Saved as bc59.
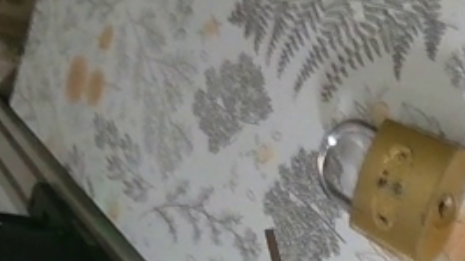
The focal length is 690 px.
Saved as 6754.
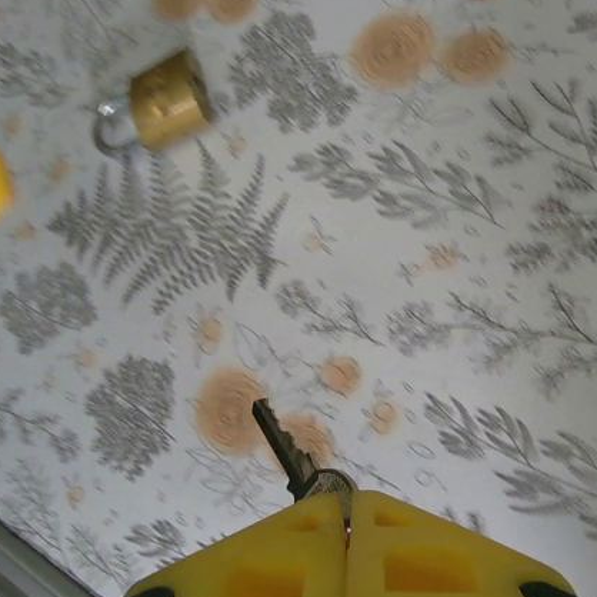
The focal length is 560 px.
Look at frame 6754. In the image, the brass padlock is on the left.
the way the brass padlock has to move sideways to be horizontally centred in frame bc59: left.
